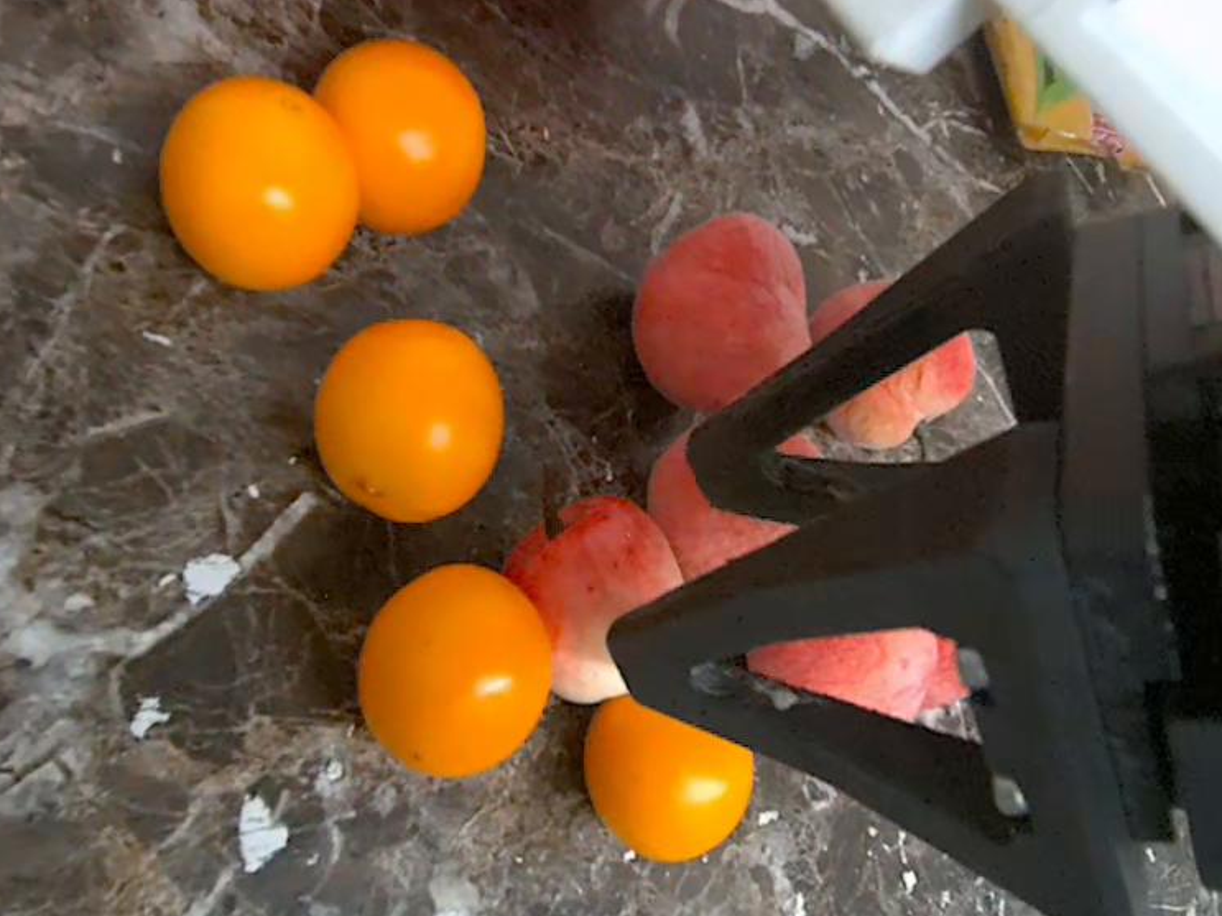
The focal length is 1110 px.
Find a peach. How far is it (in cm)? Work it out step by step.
Location: (712, 316)
Edges: (643, 365), (796, 255)
Apparent span = √((796 - 643)² + (365 - 255)²) = 188 px
Real span ≈ 4.1 cm
Depth = focal length · real span / apparent span = 1110 · 4.1 / 188 = 24.2 cm
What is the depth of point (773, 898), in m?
0.250
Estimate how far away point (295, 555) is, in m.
0.193
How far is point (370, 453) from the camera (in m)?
0.183
